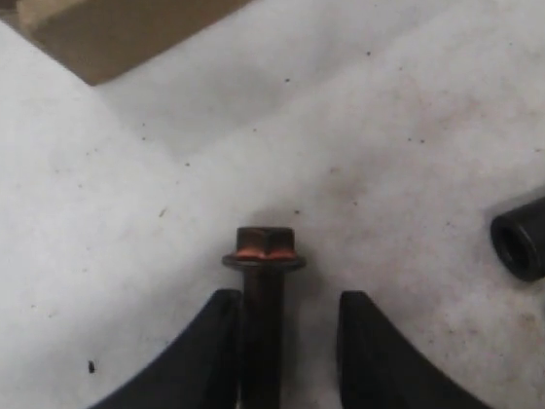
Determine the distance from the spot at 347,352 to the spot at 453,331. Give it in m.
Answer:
0.034 m
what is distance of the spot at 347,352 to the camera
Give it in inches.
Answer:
4.1 in
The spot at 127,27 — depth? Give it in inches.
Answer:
4.4 in
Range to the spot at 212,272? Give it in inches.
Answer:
4.8 in
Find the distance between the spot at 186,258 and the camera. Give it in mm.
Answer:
122 mm
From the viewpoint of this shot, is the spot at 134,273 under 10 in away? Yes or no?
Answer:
yes
